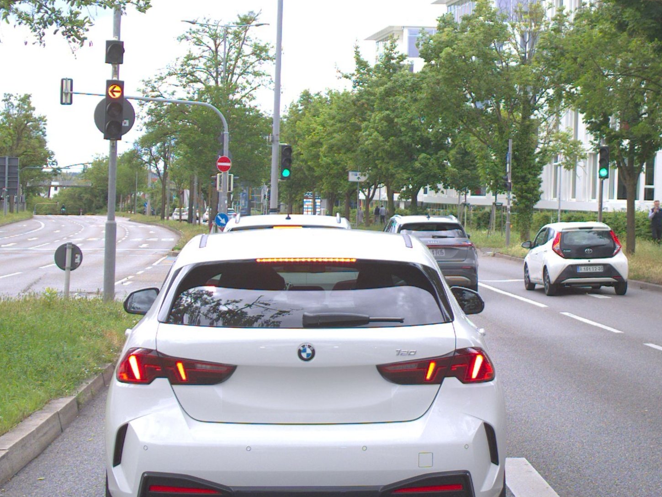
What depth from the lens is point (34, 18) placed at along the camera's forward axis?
1640 centimetres

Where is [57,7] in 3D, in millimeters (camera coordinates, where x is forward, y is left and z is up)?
(15253, 2661, 2334)

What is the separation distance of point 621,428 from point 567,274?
1848 centimetres

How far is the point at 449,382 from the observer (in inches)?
256

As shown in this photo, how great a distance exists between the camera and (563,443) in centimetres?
1099

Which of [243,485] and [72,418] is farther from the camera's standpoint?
[72,418]

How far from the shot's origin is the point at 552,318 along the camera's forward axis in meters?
24.4

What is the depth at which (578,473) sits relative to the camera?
952 cm

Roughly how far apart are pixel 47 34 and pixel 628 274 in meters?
16.5

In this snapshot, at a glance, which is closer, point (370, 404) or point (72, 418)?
point (370, 404)

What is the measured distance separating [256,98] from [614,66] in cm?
2954

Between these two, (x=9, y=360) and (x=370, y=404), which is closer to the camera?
(x=370, y=404)

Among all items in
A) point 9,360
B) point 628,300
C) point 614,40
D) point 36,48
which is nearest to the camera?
point 9,360

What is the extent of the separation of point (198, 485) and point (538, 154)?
5962 centimetres

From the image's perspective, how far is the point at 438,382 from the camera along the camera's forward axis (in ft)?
21.4

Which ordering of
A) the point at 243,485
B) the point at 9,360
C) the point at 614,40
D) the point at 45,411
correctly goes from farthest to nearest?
the point at 614,40, the point at 9,360, the point at 45,411, the point at 243,485

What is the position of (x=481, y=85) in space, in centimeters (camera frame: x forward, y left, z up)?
(6333, -608, 656)

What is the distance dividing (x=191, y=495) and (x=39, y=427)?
13.6 ft

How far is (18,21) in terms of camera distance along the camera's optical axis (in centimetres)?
1661

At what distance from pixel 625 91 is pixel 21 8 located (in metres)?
24.8

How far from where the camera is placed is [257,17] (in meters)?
79.0

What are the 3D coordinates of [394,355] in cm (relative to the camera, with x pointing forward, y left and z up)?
(651, -26, -44)

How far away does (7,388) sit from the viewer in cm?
1158
